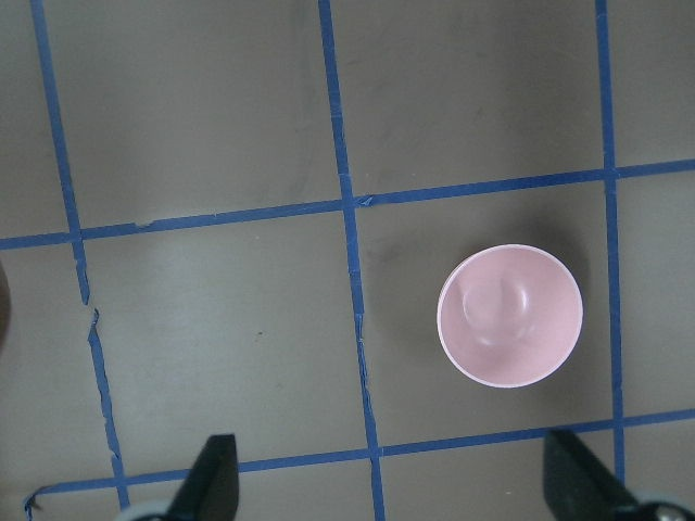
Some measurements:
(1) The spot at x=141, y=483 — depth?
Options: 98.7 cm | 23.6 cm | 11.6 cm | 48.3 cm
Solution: 48.3 cm
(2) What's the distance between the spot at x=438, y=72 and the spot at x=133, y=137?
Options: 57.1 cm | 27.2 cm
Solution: 27.2 cm
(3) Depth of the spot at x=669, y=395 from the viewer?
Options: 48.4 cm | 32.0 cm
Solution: 48.4 cm
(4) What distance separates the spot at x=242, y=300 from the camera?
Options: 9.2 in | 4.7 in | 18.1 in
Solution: 18.1 in
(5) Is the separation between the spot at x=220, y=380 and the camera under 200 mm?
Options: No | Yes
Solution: No
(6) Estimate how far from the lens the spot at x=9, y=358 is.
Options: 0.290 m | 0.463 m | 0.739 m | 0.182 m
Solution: 0.463 m
